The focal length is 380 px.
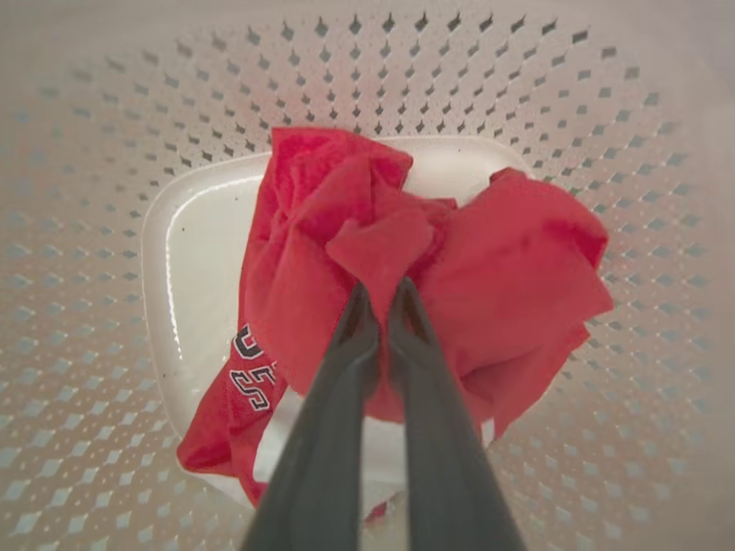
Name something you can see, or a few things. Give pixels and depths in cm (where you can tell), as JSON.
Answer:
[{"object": "red clothes", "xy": [510, 283]}, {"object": "basket", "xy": [440, 85], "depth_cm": 16.5}]

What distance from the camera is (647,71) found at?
0.131m

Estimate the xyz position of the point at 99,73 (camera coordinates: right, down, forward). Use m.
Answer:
(-0.096, -0.072, 0.134)

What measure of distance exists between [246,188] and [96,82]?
0.326 ft

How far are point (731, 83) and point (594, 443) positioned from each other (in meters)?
0.174

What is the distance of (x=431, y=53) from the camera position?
146mm

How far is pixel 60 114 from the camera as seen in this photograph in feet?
0.458

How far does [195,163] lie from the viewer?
207 millimetres

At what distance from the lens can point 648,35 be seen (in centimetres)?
12.0

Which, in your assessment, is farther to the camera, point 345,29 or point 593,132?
point 593,132

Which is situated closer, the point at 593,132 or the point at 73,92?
the point at 73,92

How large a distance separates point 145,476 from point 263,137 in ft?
0.600

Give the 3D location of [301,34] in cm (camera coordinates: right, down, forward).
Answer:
(-2.4, -8.8, 13.5)

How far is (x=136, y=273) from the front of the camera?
21.1 centimetres

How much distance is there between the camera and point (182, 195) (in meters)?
0.224

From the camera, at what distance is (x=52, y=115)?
13.8cm

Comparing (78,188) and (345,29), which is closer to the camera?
(345,29)

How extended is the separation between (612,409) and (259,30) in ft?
0.783
